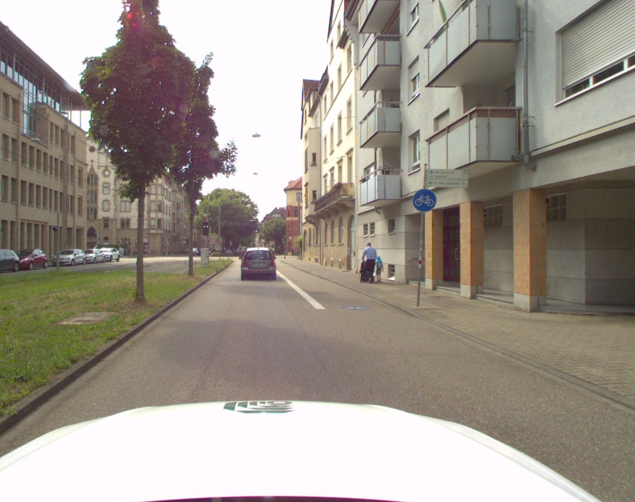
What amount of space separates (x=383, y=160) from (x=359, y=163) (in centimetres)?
431

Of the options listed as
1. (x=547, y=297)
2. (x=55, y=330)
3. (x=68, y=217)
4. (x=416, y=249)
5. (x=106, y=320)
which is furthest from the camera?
(x=68, y=217)

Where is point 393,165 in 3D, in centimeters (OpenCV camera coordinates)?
(348, -413, 2104)

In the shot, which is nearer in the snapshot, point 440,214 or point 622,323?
point 622,323

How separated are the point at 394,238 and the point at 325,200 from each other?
13.5 meters

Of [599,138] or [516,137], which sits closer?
[599,138]

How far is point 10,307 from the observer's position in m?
9.11

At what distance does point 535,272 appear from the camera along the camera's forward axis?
10.5 meters

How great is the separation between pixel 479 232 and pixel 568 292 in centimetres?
270

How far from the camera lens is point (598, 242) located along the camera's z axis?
10745 millimetres

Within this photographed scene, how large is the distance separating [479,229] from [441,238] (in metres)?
5.32

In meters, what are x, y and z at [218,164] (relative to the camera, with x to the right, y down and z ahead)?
(-4.54, -3.83, 18.22)

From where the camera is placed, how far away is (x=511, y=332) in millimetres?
8226

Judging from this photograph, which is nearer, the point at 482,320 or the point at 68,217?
the point at 482,320

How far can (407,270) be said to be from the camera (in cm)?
1811

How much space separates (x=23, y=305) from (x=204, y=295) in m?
5.07

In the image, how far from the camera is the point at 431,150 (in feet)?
42.4

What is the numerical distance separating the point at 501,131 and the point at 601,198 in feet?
8.85

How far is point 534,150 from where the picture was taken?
33.1 ft

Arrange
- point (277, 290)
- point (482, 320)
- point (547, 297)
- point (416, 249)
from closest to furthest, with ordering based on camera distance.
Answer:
point (482, 320)
point (547, 297)
point (277, 290)
point (416, 249)

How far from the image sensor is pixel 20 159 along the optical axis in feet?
106

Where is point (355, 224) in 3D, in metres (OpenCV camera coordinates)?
(2.05, -1.60, 25.54)

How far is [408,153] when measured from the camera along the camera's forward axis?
17571 mm
